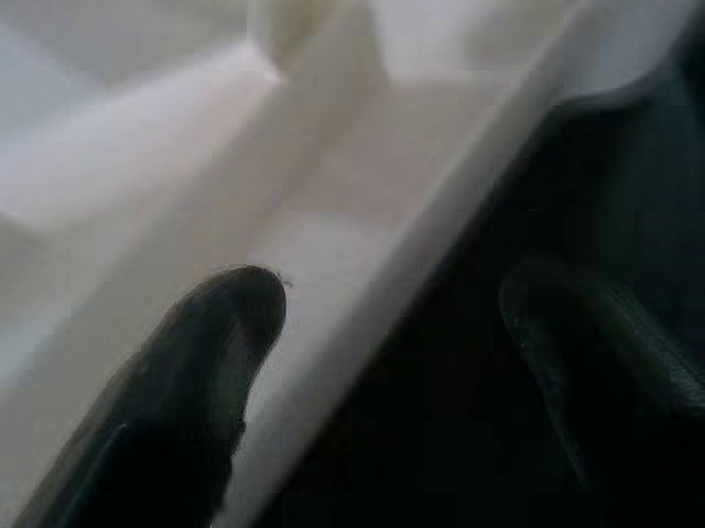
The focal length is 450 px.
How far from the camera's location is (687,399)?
57mm

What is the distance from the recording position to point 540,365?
81 mm

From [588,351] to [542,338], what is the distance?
0.036 feet

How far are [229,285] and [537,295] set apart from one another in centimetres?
5.8

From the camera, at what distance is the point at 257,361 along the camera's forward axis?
8.9cm

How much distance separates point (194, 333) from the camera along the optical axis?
66mm

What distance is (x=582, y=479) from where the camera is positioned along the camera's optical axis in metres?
0.068

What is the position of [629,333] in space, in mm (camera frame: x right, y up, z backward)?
(40, -12, -66)

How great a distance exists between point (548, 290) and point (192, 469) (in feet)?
0.217

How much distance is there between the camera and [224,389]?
0.068 m

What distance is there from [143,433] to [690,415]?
69 millimetres

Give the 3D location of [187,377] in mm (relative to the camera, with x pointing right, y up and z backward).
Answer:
(-24, -17, -61)

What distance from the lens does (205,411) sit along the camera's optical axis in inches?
2.46

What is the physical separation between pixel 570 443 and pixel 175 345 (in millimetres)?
66

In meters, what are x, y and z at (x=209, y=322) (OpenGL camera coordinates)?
(-0.023, -0.010, -0.069)

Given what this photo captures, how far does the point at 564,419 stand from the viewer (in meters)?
0.075

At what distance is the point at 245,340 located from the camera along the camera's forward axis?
3.04 inches
